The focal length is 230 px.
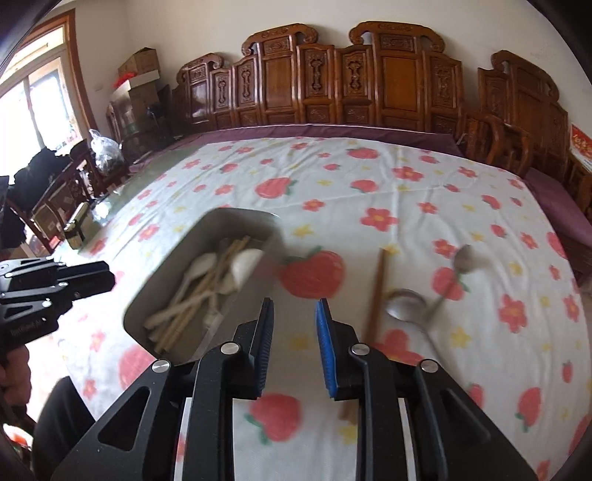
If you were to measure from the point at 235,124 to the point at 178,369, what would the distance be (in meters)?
1.635

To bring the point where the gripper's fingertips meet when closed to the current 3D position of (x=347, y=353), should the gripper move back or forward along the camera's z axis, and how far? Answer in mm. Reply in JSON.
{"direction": "back", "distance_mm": 51}

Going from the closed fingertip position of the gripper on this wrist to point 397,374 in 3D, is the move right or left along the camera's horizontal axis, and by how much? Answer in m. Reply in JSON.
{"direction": "right", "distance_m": 0.036}

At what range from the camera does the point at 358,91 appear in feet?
3.167

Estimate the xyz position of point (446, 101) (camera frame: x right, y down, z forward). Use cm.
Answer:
(76.9, -75.1, 78.2)

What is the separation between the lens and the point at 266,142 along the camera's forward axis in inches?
25.65

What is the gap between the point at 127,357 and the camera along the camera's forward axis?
0.208 metres

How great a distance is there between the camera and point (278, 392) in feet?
0.586

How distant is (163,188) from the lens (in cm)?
54.4

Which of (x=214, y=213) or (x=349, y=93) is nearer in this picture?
(x=214, y=213)

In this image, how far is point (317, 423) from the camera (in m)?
0.153

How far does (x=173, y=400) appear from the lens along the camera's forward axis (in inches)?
2.16

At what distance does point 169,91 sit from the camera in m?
1.418

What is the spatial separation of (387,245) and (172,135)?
2.010 meters

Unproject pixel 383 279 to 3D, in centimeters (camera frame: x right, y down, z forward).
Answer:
(10.3, 3.4, 25.0)

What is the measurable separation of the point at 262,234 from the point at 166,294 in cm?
15.2

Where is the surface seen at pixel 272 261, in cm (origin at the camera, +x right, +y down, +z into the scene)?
(-2.5, 1.4, 25.8)

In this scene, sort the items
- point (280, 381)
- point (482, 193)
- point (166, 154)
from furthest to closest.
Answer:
point (166, 154) > point (482, 193) > point (280, 381)

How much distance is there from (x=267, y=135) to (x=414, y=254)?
1052mm

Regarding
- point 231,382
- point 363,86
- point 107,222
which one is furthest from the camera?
point 363,86

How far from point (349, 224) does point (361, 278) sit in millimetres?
100

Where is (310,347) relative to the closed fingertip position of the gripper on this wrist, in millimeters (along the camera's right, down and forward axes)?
(14, 59, 77)

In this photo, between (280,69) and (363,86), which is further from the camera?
(280,69)

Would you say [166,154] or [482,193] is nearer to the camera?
[482,193]

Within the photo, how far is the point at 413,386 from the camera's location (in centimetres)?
6.1

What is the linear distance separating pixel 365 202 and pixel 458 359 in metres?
0.276

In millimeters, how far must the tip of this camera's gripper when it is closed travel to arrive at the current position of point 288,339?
103
